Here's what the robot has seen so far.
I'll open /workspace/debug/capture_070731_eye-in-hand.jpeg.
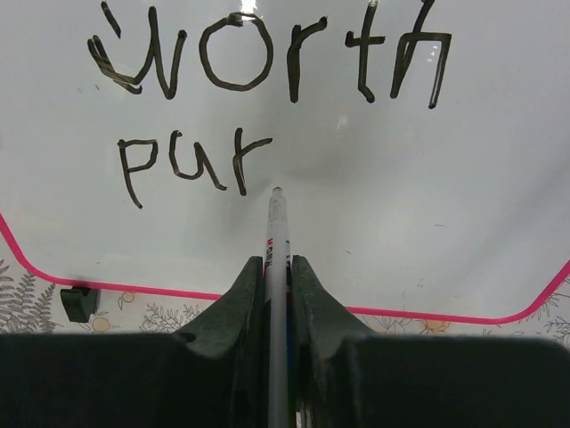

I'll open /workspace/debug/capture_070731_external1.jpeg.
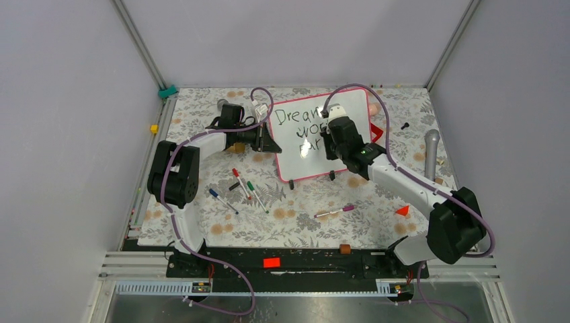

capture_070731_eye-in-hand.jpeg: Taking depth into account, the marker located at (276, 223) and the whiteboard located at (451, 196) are 10 cm apart.
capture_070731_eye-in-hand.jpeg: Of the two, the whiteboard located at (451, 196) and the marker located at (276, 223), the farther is the whiteboard.
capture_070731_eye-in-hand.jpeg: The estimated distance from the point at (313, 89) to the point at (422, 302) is 17 cm.
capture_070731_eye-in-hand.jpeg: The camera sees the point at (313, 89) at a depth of 17 cm.
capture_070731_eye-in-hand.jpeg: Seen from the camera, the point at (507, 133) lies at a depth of 18 cm.
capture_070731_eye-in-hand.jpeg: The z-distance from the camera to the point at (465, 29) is 15 cm.
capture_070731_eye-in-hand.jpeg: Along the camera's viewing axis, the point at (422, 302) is 27 cm out.
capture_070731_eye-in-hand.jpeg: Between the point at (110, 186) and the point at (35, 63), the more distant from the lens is the point at (110, 186).
